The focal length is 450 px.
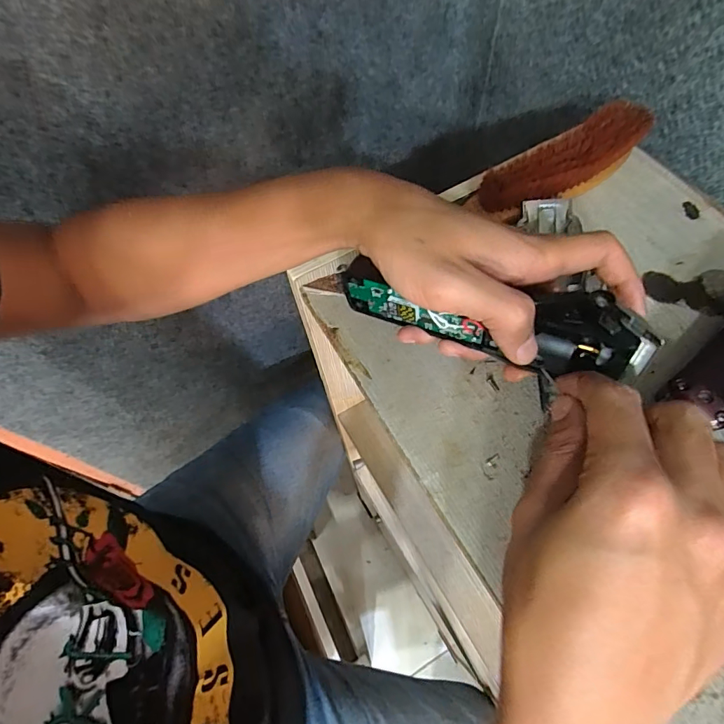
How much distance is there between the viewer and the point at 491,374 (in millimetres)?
287

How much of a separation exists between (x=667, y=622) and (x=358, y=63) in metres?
0.53

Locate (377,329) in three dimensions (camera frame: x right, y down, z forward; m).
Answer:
(0.011, -0.022, 0.309)

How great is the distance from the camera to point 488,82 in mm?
518

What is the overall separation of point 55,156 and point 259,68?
0.653 ft

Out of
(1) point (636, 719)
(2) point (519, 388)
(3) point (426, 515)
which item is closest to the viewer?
(1) point (636, 719)

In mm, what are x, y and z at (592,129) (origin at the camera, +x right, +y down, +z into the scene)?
(169, -170, 328)

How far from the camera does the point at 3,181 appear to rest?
1.254 feet

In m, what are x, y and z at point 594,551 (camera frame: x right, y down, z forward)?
(0.082, 0.066, 0.157)

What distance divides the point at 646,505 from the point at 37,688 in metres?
0.28

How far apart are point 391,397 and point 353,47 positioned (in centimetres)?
38.8

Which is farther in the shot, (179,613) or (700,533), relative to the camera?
(179,613)

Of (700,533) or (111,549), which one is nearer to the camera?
(700,533)

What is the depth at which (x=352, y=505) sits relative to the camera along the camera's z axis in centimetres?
111.0

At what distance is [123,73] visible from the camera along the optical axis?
36.9 centimetres

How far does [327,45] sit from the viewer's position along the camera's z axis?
44.5 cm

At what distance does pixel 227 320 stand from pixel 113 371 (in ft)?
0.57

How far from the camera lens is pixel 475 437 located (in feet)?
0.89

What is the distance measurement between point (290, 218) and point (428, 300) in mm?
99

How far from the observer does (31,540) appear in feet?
0.77

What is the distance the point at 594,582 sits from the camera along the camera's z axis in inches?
6.11

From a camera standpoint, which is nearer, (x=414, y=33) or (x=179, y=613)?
(x=179, y=613)

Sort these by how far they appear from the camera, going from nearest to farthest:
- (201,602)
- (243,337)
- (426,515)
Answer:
(201,602)
(426,515)
(243,337)
